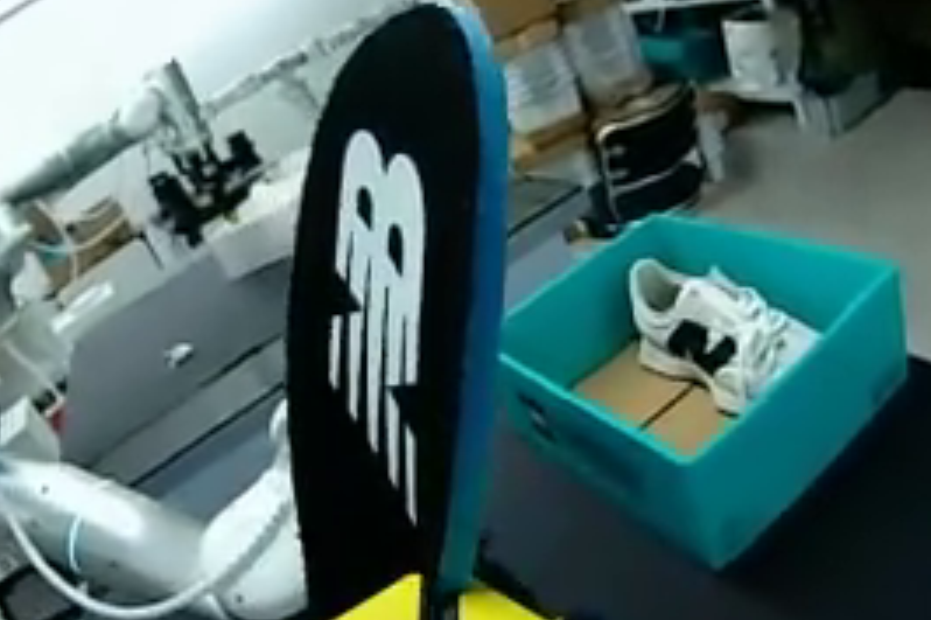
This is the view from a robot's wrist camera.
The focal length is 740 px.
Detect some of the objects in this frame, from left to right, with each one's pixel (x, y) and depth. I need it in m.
1. cardboard box: [628, 390], 0.852 m
2. white sneaker: [712, 331], 0.739 m
3. teal box: [715, 502], 0.545 m

